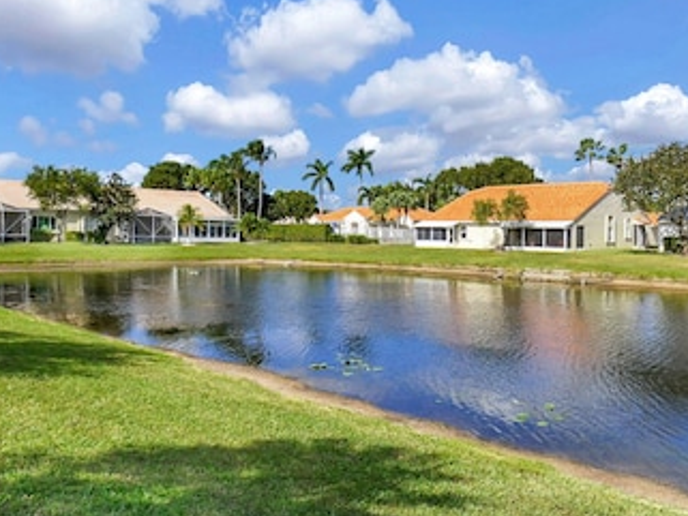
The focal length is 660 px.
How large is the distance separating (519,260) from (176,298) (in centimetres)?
2333

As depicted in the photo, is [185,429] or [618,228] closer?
[185,429]

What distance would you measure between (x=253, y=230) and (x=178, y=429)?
65642 millimetres

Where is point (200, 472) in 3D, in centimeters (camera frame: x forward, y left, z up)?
(635, 128, -196)

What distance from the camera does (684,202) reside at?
44181mm

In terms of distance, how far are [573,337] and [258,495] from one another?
16.6 meters

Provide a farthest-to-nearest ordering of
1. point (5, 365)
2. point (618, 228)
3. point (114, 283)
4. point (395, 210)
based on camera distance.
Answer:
1. point (395, 210)
2. point (618, 228)
3. point (114, 283)
4. point (5, 365)

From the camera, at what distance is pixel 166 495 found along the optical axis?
18.5 feet

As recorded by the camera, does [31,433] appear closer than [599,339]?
Yes

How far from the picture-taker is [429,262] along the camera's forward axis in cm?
4686

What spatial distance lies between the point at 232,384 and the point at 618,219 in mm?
50140

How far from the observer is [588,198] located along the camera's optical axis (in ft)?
171

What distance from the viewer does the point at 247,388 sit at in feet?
39.7

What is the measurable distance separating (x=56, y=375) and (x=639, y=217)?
182 feet

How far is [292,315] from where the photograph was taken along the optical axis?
25.5 meters

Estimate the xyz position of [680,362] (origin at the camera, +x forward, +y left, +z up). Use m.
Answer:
(16.36, -8.73, -2.72)

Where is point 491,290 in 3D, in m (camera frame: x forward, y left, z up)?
(34.60, -7.95, -1.68)

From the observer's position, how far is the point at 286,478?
6331mm

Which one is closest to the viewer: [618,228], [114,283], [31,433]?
[31,433]

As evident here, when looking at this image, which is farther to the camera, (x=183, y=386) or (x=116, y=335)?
(x=116, y=335)

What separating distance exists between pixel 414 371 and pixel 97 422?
9.56 metres

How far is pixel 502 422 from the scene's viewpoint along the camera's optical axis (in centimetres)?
1202

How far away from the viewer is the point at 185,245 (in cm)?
6177
